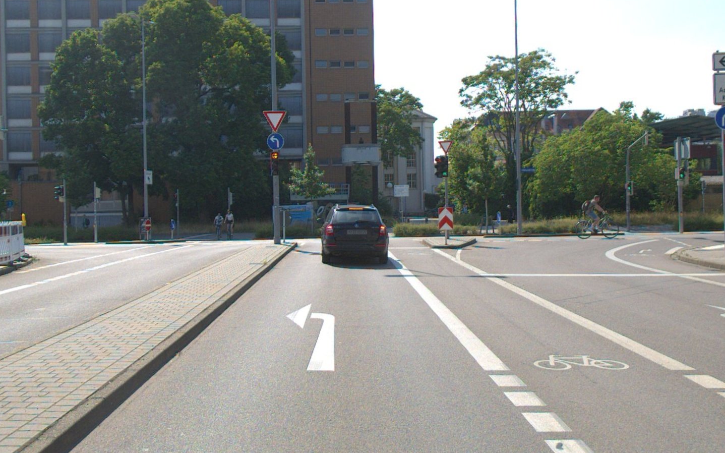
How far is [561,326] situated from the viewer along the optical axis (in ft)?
33.7

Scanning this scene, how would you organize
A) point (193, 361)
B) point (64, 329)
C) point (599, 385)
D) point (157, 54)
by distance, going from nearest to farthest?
point (599, 385)
point (193, 361)
point (64, 329)
point (157, 54)

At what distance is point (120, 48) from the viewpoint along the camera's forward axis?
74289 mm

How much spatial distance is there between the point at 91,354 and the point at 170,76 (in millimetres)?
60133

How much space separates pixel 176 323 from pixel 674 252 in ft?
64.5

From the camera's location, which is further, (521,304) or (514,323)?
(521,304)

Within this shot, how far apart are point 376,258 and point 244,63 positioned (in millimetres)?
47955

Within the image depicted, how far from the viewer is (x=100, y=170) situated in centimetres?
6662

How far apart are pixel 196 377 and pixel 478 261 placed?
15321mm

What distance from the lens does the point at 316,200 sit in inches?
2658

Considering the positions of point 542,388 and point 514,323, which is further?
point 514,323

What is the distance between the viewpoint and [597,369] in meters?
7.63

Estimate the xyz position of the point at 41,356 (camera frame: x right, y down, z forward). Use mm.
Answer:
(-2883, 1115, 7365)

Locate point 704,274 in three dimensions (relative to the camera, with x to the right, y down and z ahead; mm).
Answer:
(7609, 1003, 18091)

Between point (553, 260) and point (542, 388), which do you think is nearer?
point (542, 388)

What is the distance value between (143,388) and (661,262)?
17807 mm

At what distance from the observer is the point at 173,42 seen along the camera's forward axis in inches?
2663

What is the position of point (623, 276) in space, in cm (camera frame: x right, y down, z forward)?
(558, 102, 1739)

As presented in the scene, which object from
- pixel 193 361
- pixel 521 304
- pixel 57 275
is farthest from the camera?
pixel 57 275

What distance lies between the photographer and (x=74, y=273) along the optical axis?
1960 centimetres

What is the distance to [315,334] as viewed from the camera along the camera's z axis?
31.1ft

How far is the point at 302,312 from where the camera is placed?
11516 mm

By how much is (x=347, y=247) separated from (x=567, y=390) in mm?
13923
